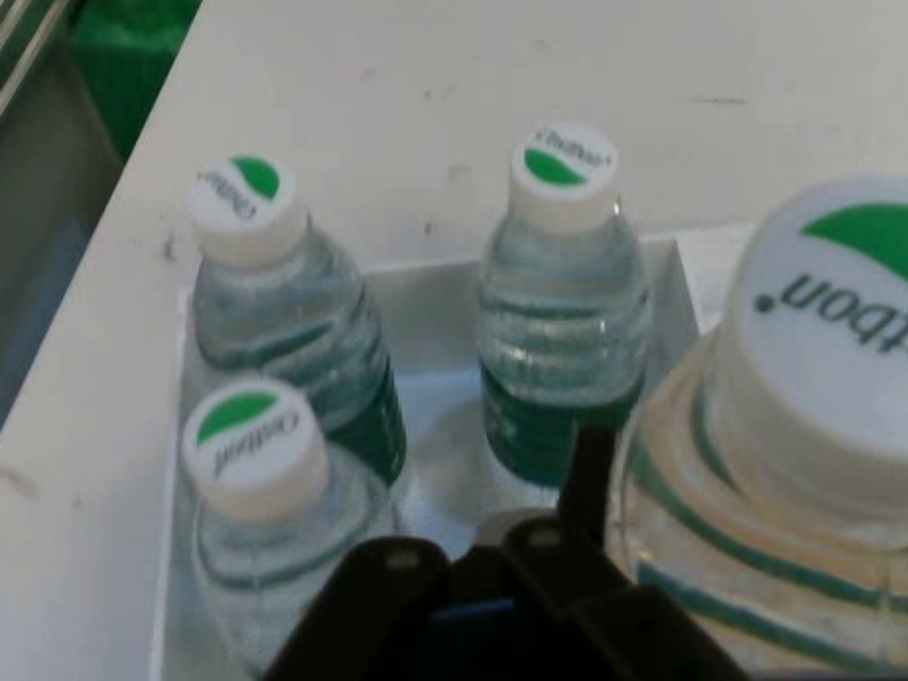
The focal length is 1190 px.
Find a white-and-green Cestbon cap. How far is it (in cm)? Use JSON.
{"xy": [253, 447], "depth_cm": 28.6}
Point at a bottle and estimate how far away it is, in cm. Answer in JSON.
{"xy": [288, 500], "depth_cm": 29.1}
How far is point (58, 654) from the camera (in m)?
0.46
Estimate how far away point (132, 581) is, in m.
0.47
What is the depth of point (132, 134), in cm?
90.4
